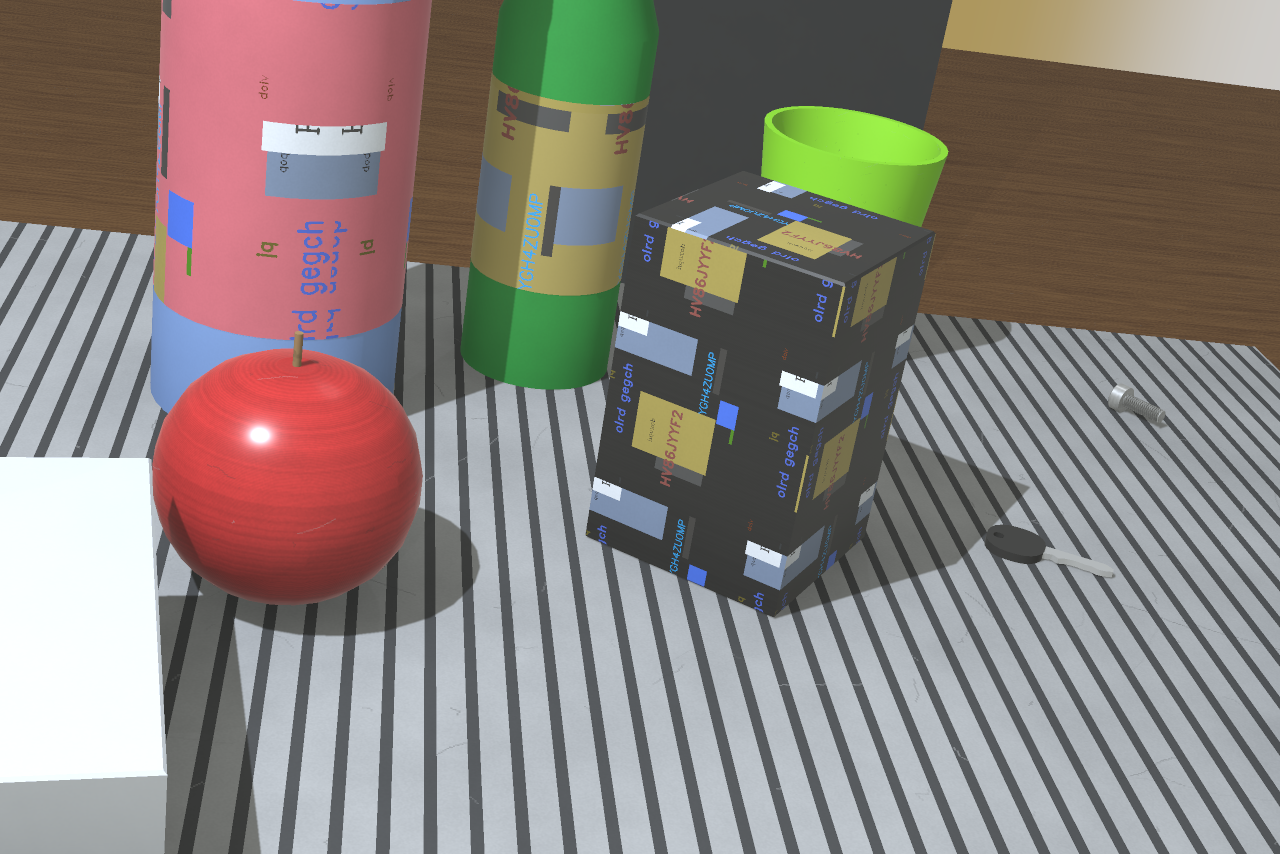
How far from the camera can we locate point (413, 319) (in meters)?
0.724

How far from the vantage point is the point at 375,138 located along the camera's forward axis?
1.882 ft

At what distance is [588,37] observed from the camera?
621 mm

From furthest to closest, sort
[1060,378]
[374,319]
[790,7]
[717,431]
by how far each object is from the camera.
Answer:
[790,7] → [1060,378] → [374,319] → [717,431]

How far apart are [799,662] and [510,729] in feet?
0.328

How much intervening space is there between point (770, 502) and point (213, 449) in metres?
0.170

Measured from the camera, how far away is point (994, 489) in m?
0.661

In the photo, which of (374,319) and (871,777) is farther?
(374,319)

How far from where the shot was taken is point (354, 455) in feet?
1.591

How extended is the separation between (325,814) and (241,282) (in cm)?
21.2

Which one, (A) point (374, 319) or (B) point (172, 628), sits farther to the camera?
(A) point (374, 319)

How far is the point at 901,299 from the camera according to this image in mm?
553

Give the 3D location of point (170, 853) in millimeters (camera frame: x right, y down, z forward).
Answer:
(-112, 102, 415)

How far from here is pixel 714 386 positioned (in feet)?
1.761

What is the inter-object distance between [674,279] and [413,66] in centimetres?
12.2

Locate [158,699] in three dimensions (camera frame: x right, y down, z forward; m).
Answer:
(-0.105, 0.059, 0.380)

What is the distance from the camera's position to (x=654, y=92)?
8.727 ft
